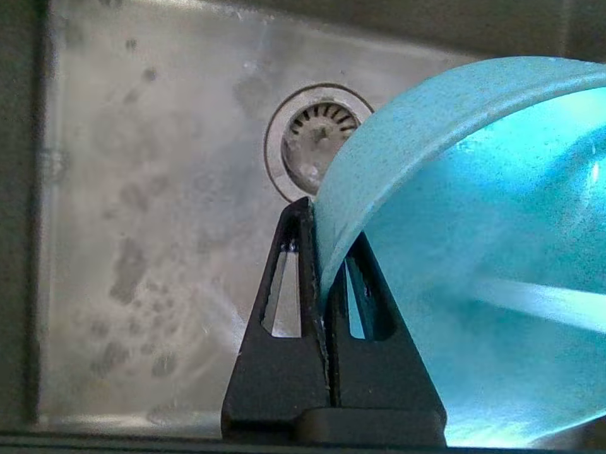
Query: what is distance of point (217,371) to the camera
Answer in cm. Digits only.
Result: 38.0
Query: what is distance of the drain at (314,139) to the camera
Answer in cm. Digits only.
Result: 37.9
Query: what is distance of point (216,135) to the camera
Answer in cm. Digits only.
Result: 35.3
